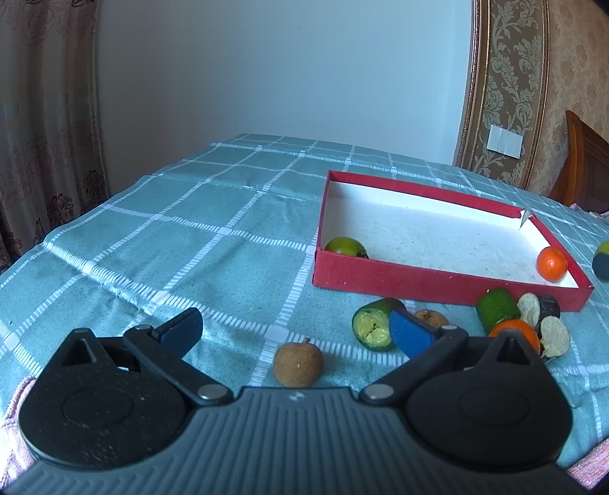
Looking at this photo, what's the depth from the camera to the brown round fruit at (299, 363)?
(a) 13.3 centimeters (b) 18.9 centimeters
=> a
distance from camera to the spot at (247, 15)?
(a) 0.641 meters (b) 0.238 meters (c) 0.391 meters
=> a
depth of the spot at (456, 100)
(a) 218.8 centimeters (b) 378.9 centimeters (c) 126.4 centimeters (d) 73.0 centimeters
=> d
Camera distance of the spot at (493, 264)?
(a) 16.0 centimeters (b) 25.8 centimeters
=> b
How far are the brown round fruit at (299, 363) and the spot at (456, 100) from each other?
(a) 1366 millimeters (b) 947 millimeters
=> b
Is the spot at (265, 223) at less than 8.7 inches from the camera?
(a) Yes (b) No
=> b
